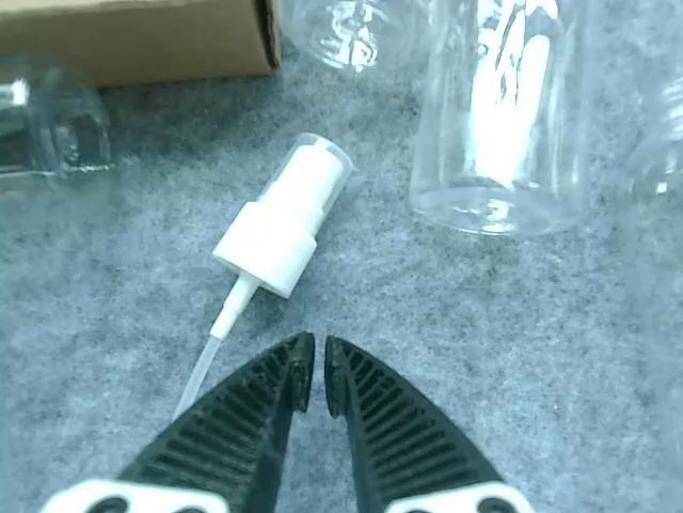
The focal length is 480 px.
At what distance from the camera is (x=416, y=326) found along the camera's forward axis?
136mm

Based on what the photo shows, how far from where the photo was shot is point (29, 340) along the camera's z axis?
13.4 cm

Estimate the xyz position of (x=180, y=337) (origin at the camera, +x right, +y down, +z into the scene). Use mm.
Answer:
(-48, 22, 134)

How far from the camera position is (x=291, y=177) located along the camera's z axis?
12.6 centimetres

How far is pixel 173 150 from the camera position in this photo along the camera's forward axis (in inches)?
5.59

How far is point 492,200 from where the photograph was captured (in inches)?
5.56

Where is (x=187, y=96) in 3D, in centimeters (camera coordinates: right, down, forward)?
(-5.0, -4.8, 14.4)

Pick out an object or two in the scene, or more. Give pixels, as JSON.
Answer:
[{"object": "clear bottle", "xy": [502, 119]}]

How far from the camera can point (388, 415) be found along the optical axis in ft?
0.322

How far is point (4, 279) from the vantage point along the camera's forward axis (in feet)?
0.446

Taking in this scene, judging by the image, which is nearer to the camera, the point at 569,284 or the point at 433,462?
the point at 433,462

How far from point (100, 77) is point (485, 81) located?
4.39 inches

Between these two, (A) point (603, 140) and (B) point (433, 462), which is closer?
(B) point (433, 462)

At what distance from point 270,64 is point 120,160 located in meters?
0.052

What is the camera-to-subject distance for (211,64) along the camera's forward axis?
0.136 m

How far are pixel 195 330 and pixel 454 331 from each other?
73 millimetres

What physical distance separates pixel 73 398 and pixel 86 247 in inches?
1.64
